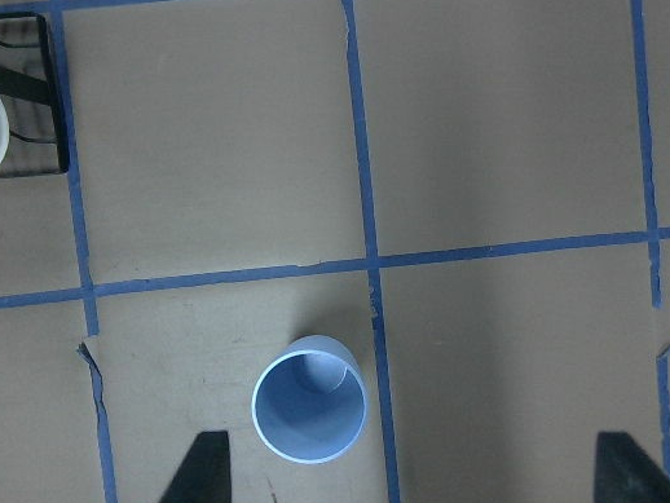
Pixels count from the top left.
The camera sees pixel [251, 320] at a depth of 51.3 cm.
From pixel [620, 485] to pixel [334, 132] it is 39.7 cm.
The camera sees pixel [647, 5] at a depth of 47.4 cm.
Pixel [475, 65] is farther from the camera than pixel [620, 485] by 35.3 cm.
